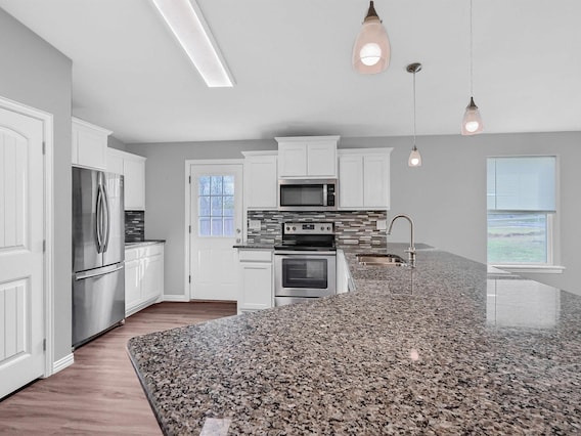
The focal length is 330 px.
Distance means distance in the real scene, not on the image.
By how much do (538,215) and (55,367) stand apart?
5.51 meters

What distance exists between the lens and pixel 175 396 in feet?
1.73

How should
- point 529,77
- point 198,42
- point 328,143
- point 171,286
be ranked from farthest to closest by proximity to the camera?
1. point 171,286
2. point 328,143
3. point 529,77
4. point 198,42

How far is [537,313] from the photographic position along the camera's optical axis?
975 mm

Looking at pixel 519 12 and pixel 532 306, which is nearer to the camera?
pixel 532 306

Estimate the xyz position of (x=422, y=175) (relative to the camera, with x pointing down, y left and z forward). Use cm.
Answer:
(-57, -179, 439)

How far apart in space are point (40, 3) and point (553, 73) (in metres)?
3.97

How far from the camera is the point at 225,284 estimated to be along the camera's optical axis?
4.76 meters

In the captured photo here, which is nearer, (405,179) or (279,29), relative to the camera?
(279,29)

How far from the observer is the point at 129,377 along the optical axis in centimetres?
253

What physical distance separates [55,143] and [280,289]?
8.36 feet

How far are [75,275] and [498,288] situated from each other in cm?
312

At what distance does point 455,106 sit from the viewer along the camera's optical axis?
349 centimetres

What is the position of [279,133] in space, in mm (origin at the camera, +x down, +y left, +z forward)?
(-1143, 142, 4424)

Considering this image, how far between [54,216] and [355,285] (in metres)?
2.32

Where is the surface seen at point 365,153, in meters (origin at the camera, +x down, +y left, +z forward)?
(-0.81, -0.94, 4.04)

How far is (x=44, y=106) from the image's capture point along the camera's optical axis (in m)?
2.39

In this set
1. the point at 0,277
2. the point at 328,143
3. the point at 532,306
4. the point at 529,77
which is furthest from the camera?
the point at 328,143

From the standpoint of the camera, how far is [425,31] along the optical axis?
227 centimetres

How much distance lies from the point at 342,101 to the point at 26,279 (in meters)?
3.10

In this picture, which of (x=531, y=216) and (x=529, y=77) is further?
(x=531, y=216)

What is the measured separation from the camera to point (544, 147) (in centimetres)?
421

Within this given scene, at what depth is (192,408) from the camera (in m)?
0.49
